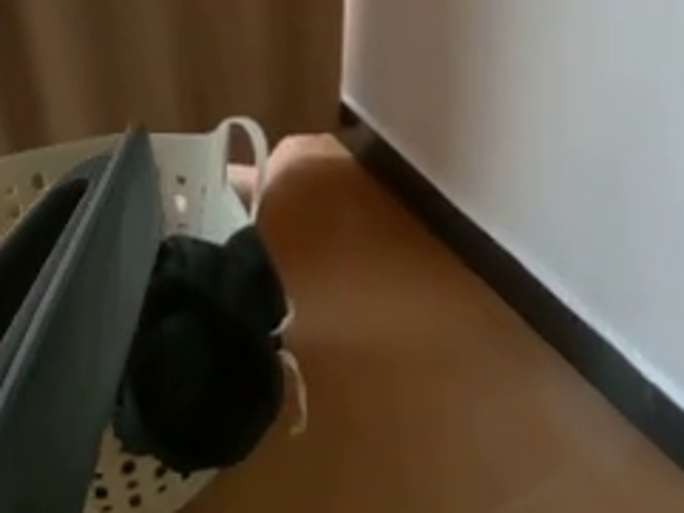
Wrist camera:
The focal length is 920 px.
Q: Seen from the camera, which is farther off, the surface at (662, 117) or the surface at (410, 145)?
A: The surface at (410, 145)
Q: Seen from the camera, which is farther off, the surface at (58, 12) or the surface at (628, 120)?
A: The surface at (58, 12)
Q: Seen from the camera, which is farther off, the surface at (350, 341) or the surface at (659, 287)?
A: The surface at (350, 341)
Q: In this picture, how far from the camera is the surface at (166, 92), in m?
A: 1.48 metres
